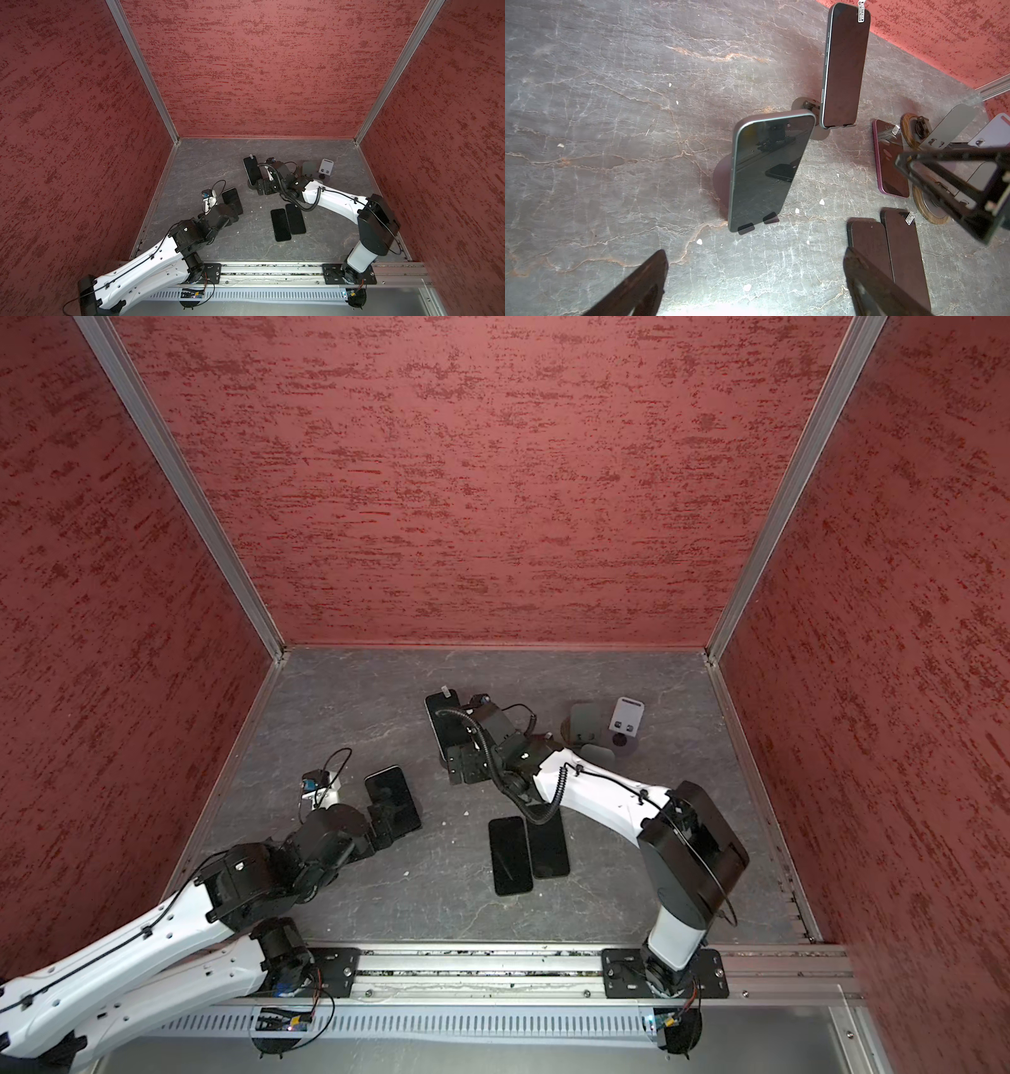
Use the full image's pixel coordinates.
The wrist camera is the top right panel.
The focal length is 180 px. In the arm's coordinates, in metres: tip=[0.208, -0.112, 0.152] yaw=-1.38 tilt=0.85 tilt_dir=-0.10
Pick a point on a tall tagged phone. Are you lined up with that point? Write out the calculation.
Tall tagged phone: pixel (843, 68)
Where the gripper would land if it went straight down: (718, 239)
Offset right in the picture ≈ 0.148 m
Offset up in the picture ≈ 0.206 m
Picture right, in the arm's axes = (cos(yaw), sin(yaw)) = (cos(-1.38), sin(-1.38)) = (0.190, -0.982)
Picture up, in the arm's axes = (-sin(yaw), cos(yaw)) = (0.982, 0.190)
Move = offset right × picture right + offset up × picture up = 0.148 × (0.190, -0.982) + 0.206 × (0.982, 0.190) = (0.230, -0.106) m
Goal = tip + move = (0.208, -0.112) + (0.230, -0.106) = (0.438, -0.218) m
Length of the move = √(0.230² + (-0.106)²) = 0.253 m
Lined up (within 0.02 m)? 0.253 ≥ 0.02, so no
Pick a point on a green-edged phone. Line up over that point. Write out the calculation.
Green-edged phone: pixel (767, 169)
Where the gripper would land if it went straight down: (718, 239)
Offset right in the picture ≈ 0.027 m
Offset up in the picture ≈ 0.061 m
Picture right, in the arm's axes = (cos(yaw), sin(yaw)) = (cos(-1.38), sin(-1.38)) = (0.190, -0.982)
Picture up, in the arm's axes = (-sin(yaw), cos(yaw)) = (0.982, 0.190)
Move = offset right × picture right + offset up × picture up = 0.027 × (0.190, -0.982) + 0.061 × (0.982, 0.190) = (0.065, -0.015) m
Goal = tip + move = (0.208, -0.112) + (0.065, -0.015) = (0.273, -0.127) m
Length of the move = √(0.065² + (-0.015)²) = 0.067 m
Lined up already (within 0.02 m)? 0.067 ≥ 0.02, so no
